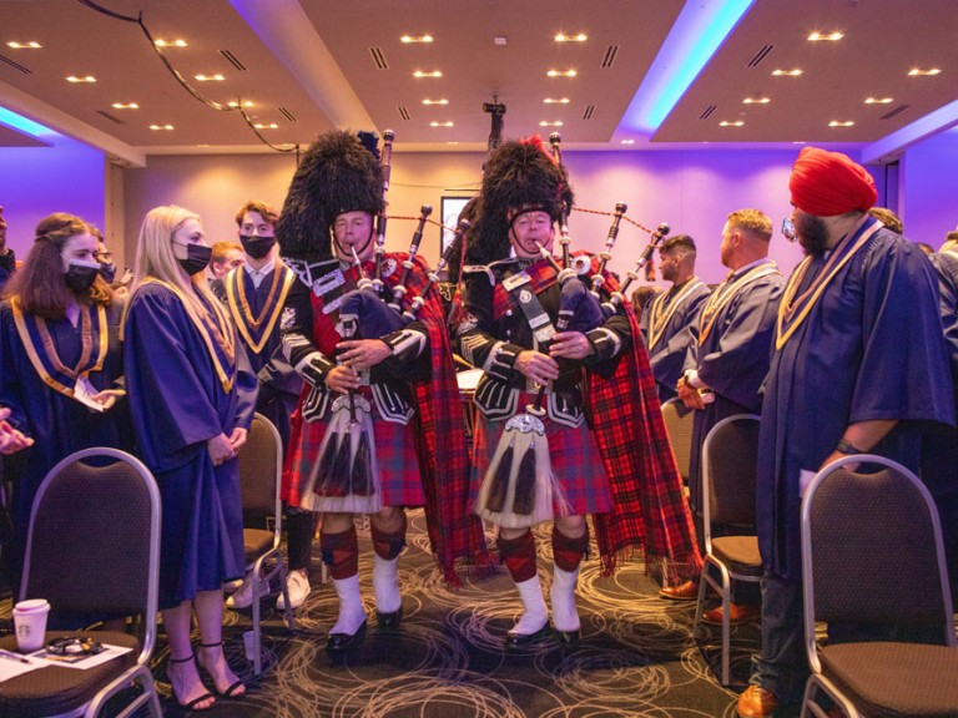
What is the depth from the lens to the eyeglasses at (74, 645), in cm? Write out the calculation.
Edge pixels: (45, 646), (103, 646)
Actual size across the line of sight ≈ 13.8 cm
Apparent size = 103 − 45 = 58 px
Focal length ≈ 740 px
Depth = focal length × actual size ÷ apparent size = 740 × 13.8 ÷ 58 = 176.1 cm
